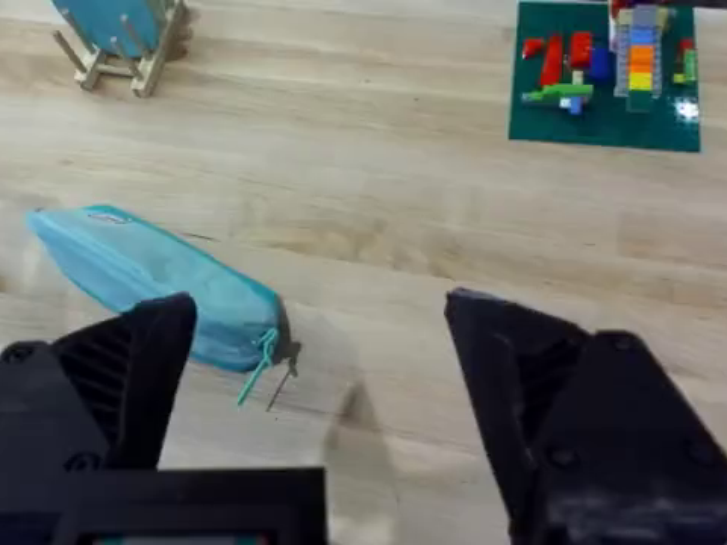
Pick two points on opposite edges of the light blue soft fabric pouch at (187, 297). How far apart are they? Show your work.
Real size ≈ 21.4 cm
Endpoints: (64, 209), (272, 358)
Size in pixels = sqrt((272 - 64)^2 + (358 - 209)^2) = 256 px
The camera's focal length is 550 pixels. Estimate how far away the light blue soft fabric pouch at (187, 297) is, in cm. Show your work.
Depth = focal length * real size / size in pixels = 550 * 21.4 / 256 = 46.0 cm
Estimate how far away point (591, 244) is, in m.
0.46
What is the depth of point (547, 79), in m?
0.51
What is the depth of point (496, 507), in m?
0.41
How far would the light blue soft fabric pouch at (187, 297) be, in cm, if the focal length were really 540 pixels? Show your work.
Depth = focal length * real size / size in pixels = 540 * 21.4 / 256 = 45.1 cm
